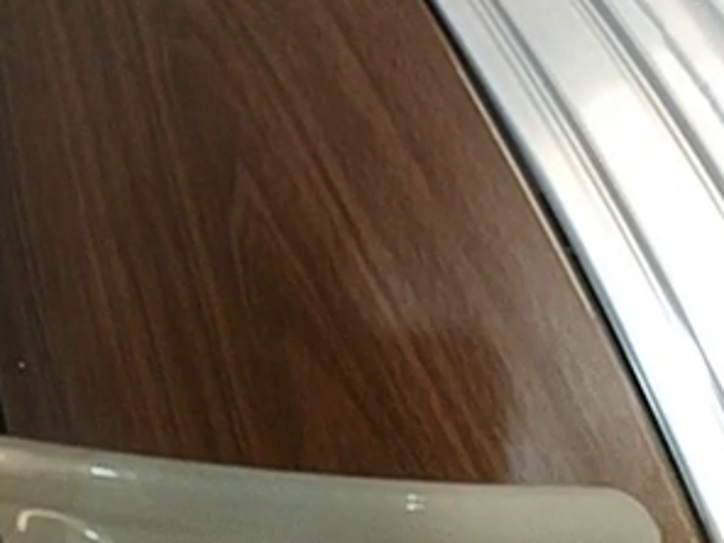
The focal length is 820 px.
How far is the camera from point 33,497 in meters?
0.097

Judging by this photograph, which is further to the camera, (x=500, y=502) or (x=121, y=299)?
(x=121, y=299)

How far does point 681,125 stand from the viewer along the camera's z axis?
0.772 feet

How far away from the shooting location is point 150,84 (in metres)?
0.313

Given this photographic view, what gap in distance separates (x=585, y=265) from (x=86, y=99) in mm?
211

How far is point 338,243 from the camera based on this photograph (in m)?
0.265

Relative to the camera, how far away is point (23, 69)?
1.129 ft

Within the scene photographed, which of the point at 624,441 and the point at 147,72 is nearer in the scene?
the point at 624,441

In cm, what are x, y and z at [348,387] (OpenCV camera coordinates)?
(-0.4, 3.5, 25.0)

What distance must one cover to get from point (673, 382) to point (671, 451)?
1.9 cm

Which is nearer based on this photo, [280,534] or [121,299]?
[280,534]

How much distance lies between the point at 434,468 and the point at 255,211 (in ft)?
0.349

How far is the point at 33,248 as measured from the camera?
1.019 ft

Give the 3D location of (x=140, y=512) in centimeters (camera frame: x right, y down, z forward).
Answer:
(-2.8, 3.1, 10.0)

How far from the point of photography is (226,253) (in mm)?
278

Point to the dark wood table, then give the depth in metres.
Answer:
[231,101], 0.296 metres

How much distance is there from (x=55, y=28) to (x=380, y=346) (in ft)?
0.715

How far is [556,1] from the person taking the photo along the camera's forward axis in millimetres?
261

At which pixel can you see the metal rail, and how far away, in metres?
(695, 101), 0.236 metres
